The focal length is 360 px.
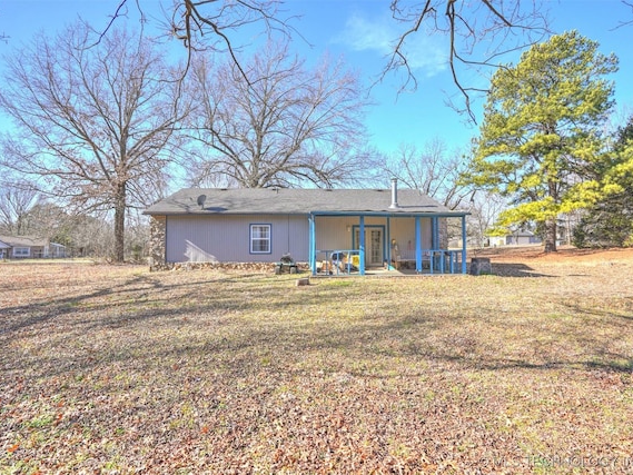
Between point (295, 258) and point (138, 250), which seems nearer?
point (295, 258)

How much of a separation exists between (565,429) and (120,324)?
6060 millimetres

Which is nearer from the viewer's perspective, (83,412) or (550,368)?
(83,412)

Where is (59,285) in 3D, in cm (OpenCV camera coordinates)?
(-720, 135, 1021)

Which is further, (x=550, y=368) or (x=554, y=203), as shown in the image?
(x=554, y=203)

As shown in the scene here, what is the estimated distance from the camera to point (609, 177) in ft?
56.8

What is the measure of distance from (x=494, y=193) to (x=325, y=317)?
60.5 feet

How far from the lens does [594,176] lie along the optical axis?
19.0m

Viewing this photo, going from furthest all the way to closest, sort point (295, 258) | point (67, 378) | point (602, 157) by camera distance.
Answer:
point (602, 157)
point (295, 258)
point (67, 378)

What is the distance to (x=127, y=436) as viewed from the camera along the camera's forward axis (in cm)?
264

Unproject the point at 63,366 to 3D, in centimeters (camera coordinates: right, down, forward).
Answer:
(-282, 144, 406)

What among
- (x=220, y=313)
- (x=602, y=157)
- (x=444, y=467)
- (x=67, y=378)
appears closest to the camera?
(x=444, y=467)

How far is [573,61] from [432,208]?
1263 centimetres

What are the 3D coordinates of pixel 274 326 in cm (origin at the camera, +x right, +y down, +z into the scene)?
(-67, 143, 573)

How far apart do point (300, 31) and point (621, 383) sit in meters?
4.82

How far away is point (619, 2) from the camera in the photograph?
3.57 meters

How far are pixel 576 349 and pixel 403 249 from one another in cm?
1077

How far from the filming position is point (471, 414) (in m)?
2.83

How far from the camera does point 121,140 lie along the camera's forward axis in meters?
20.0

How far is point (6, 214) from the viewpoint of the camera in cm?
5261

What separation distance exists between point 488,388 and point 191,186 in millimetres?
22526

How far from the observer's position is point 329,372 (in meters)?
3.80

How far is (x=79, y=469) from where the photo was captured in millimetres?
2295
